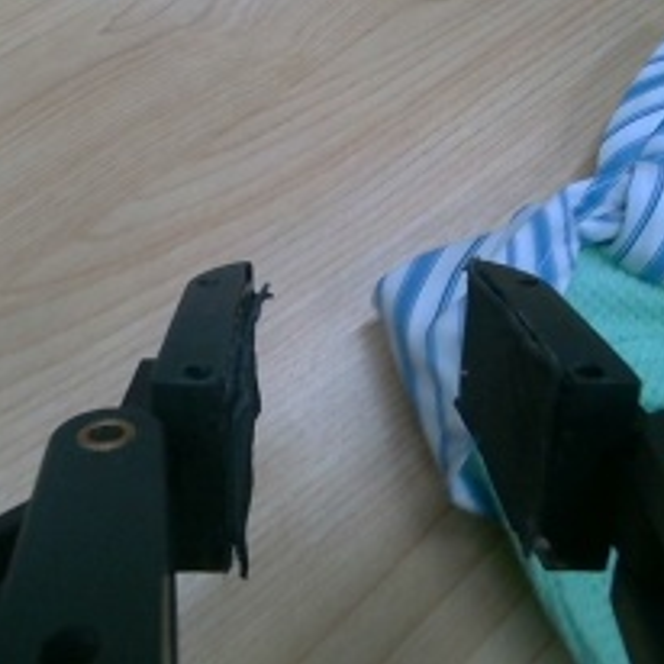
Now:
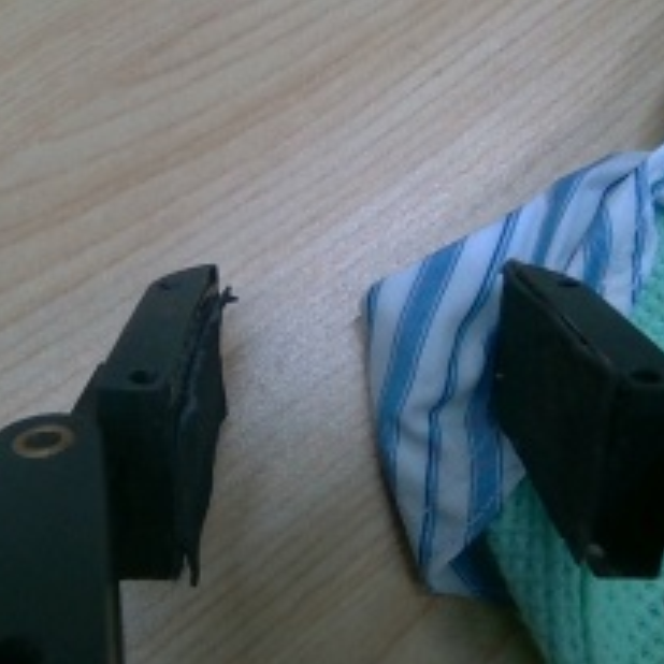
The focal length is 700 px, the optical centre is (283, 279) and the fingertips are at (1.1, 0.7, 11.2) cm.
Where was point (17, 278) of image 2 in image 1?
[118, 300]
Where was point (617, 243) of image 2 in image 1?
[553, 259]
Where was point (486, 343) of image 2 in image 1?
[454, 340]
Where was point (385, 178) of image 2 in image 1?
[389, 228]
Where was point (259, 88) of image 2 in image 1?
[294, 163]
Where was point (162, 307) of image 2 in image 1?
[205, 304]
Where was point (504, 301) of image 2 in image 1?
[468, 298]
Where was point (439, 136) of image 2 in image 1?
[428, 198]
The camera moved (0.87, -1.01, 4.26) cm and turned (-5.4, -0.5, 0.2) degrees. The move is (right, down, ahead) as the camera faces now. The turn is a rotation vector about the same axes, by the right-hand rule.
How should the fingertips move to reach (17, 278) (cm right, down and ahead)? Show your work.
In image 1: (118, 300)
Lens distortion: small
Corrected for the turn = (118, 300) rotated by (5.4, 0.5, -0.2) degrees = (124, 235)
Disparity in x = 124 − 17 = 107 px
Pixels from centre = 124 − 283 = -159 px
Depth = (focal length × move right − pixels from centre × move ahead) / disparity = (700 × 0.87 − (-159) × 4.26) / 107 = (609 − (-677.34)) / 107 = 1286.34 / 107 = 12.0 cm
Right of the camera = (x − centre x) × depth / focal length = (17 − 283) × 12.0 / 700 = -4.6 cm
Down from the camera = (y − centre y) × depth / focal length = (278 − 279) × 12.0 / 700 = 0.0 cm
From the fingertips = (right, down, depth) − fingertips = (-4.6, 0.0, 12.0) − (1.1, 0.7, 11.2) = (-5.7, -0.7, 0.8) cm
Is that point where the fingertips would close? no
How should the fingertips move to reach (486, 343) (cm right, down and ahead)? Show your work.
In image 1: (454, 340)
Lens distortion: small
Corrected for the turn = (454, 340) rotated by (5.4, 0.5, -0.2) degrees = (460, 273)
Disparity in y = 273 − 343 = -70 px
Pixels from centre = 273 − 279 = -6 px
Depth = (focal length × move down − pixels from centre × move ahead) / disparity = (700 × (-1.01) − (-6) × 4.26) / (-70) = (-707 − (-25.56)) / (-70) = -681.44 / (-70) = 9.7 cm
Right of the camera = (x − centre x) × depth / focal length = (486 − 283) × 9.7 / 700 = 2.8 cm
Down from the camera = (y − centre y) × depth / focal length = (343 − 279) × 9.7 / 700 = 0.9 cm
From the fingertips = (right, down, depth) − fingertips = (2.8, 0.9, 9.7) − (1.1, 0.7, 11.2) = (1.7, 0.2, -1.5) cm
Is that point where the fingertips would close? yes
